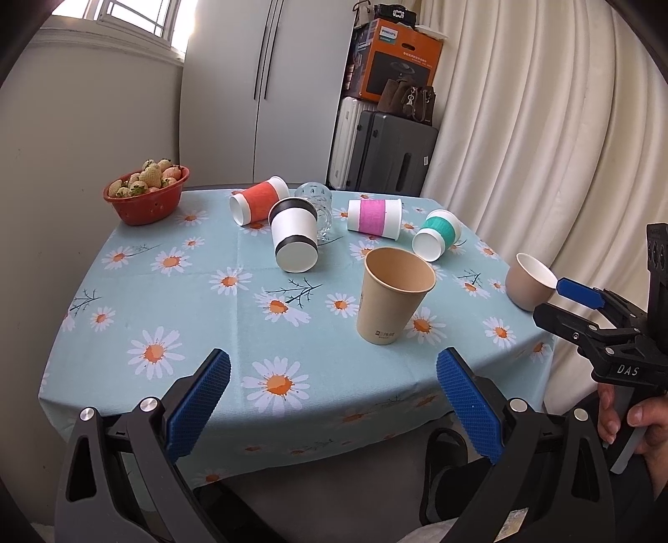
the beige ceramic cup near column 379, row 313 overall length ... 100 mm
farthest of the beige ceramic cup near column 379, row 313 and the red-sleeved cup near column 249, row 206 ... the red-sleeved cup
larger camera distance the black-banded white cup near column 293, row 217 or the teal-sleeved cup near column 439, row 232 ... the teal-sleeved cup
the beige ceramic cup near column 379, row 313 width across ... 57 mm
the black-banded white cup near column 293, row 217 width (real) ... 59 mm
